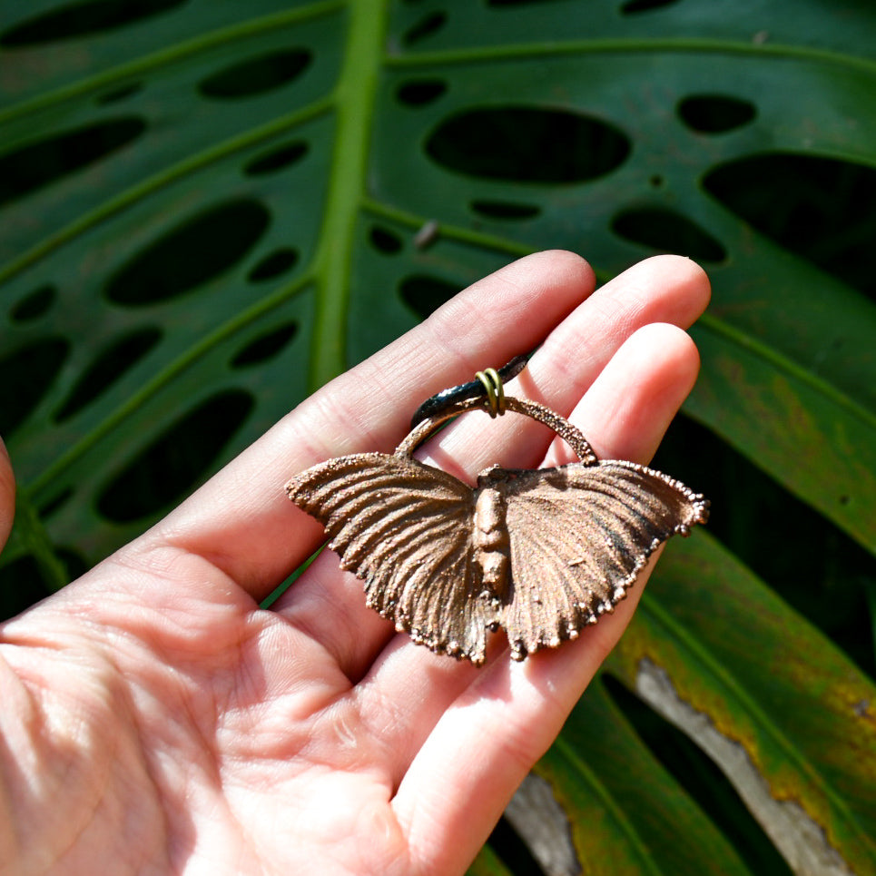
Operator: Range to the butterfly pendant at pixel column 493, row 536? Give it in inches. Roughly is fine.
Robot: 9in
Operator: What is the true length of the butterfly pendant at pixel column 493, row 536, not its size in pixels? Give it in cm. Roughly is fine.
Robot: 7cm
